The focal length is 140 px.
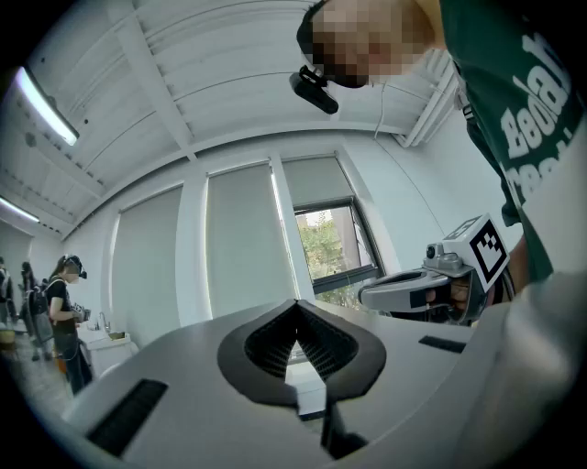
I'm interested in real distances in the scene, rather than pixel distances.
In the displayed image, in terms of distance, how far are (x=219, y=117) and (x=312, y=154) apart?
1126mm

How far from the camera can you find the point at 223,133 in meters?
1.171

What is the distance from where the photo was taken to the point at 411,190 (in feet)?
3.970

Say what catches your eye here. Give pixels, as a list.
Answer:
- window (331,249)
- person (63,311)
- green shirt (523,119)

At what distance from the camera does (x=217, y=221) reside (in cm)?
126.0

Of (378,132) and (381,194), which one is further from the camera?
(378,132)

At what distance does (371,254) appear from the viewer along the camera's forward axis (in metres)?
1.245

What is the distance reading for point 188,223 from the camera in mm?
1082

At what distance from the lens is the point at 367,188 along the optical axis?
46.95 inches

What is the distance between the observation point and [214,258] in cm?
114.5

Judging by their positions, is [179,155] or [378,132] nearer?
[179,155]

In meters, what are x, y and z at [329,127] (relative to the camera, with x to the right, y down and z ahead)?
(0.402, -1.225, 1.322)

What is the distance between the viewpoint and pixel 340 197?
1378mm

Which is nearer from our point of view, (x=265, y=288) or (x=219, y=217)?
(x=265, y=288)

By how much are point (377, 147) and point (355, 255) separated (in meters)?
1.375

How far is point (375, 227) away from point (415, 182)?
0.847 m

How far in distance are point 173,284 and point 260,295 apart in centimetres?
90.8

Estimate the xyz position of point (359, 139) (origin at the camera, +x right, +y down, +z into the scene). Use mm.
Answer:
(832, -1212, 1457)
